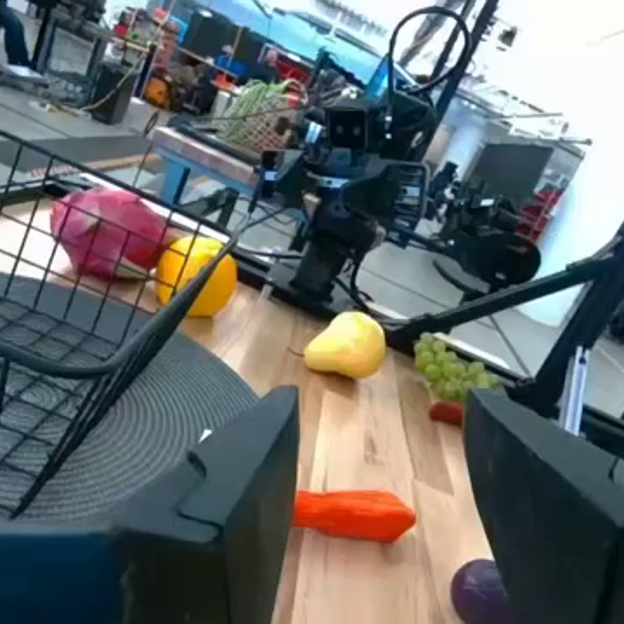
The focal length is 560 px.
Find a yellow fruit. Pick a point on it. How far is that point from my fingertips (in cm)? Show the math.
Where the fingertips would meet: pixel (392, 415), depth ≈ 11.0 cm
Yellow fruit: pixel (345, 352), depth ≈ 59.5 cm
Ahead = object depth - fingertip depth = 59.5 - 11.0 = 48.5 cm
Right of the fingertips ≈ -0.4 cm
Down from the fingertips ≈ 1.9 cm
Total distance = √(ahead² + right² + down²) = √(48.5² + (-0.4)² + 1.9²) = 48.5 cm
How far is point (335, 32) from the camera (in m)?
4.221
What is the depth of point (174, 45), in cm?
428.4
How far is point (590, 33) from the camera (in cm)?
448.6
